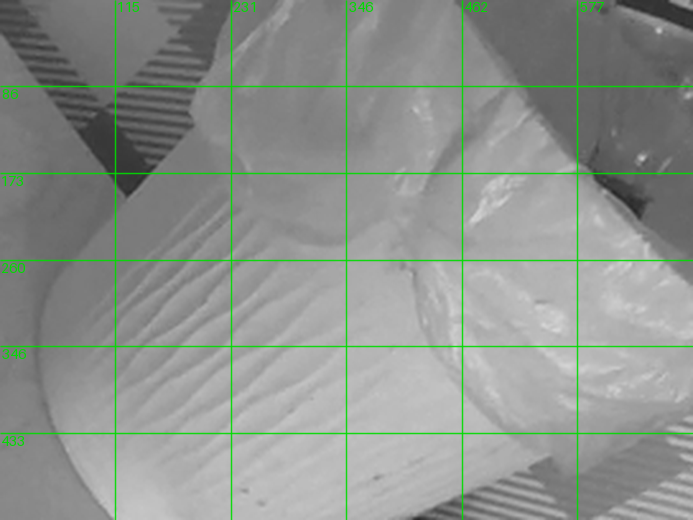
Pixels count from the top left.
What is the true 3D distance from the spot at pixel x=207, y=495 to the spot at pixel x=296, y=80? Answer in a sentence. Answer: From the spot at pixel x=207, y=495 to the spot at pixel x=296, y=80 it is 20.2 cm.
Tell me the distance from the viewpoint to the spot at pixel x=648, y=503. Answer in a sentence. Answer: The photo places the spot at pixel x=648, y=503 at a depth of 69.8 cm.
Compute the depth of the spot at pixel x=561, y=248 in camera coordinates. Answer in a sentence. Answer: The spot at pixel x=561, y=248 sits 36.6 cm from the camera.
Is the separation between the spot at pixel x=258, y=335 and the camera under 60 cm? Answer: yep
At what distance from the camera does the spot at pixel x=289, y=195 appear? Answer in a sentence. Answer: From the viewpoint of this photo, the spot at pixel x=289, y=195 is 40.6 cm away.
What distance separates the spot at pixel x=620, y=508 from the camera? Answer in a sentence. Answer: The range from the camera to the spot at pixel x=620, y=508 is 70.5 cm.
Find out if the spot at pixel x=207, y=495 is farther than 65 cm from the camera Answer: nope
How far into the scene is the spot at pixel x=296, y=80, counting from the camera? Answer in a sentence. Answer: The distance from the camera to the spot at pixel x=296, y=80 is 40.5 cm.
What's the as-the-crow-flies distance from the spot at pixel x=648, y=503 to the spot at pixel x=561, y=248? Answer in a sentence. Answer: The 3D distance between the spot at pixel x=648, y=503 and the spot at pixel x=561, y=248 comes to 38.6 cm.
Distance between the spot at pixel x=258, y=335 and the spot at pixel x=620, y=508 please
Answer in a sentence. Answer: The straight-line distance between the spot at pixel x=258, y=335 and the spot at pixel x=620, y=508 is 37.0 cm.
